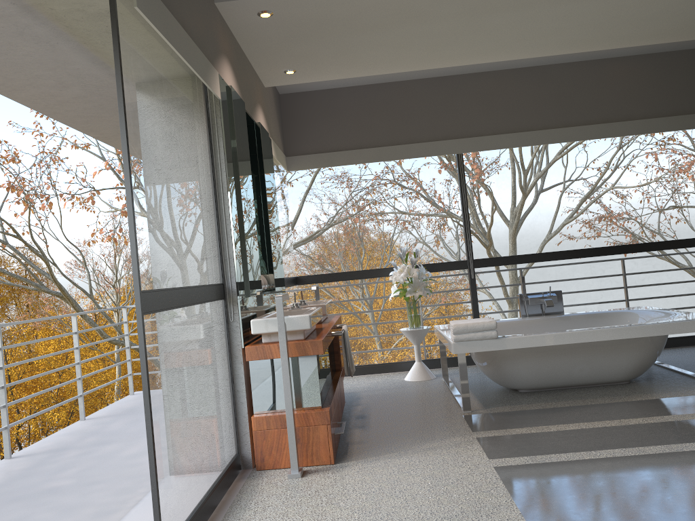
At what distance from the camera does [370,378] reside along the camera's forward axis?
6011 mm

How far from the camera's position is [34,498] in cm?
331

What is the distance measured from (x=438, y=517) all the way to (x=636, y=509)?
804mm

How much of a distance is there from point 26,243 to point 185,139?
9.36m

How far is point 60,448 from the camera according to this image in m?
4.39

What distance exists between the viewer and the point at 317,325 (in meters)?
4.44

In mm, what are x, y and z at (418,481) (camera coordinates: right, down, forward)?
(355, 1136, 3013)

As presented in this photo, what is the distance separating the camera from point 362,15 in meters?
4.05

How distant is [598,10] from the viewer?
4348 millimetres

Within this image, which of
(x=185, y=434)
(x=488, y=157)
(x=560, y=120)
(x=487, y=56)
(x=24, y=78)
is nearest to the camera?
(x=24, y=78)

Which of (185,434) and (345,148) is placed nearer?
(185,434)

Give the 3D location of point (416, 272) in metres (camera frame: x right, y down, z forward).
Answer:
(0.64, 0.17, 5.59)

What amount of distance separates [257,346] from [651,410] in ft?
8.38

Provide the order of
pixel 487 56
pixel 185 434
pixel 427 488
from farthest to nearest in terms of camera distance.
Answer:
pixel 487 56 → pixel 185 434 → pixel 427 488

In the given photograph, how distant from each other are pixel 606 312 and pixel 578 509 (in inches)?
127

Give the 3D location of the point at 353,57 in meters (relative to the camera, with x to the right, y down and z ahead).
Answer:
(0.05, -1.58, 4.82)

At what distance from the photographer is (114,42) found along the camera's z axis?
227 centimetres

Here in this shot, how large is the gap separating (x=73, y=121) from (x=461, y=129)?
3702mm

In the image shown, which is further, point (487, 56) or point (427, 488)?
point (487, 56)

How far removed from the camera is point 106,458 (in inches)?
157

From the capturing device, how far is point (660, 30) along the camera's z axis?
4875 millimetres

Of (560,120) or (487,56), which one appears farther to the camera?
(560,120)

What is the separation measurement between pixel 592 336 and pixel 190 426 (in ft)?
9.74
